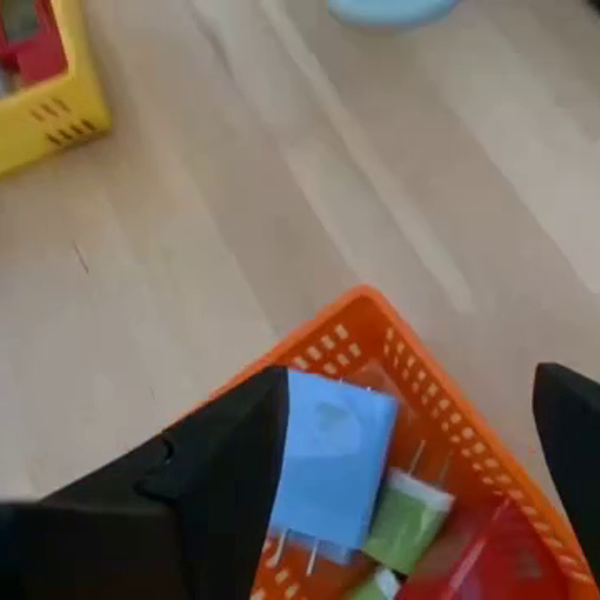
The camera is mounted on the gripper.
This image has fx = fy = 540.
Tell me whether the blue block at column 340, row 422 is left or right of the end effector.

Left

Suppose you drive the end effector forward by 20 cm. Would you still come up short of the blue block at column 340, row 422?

No

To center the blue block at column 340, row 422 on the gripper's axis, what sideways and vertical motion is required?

Left 2.0 cm; down 5.5 cm

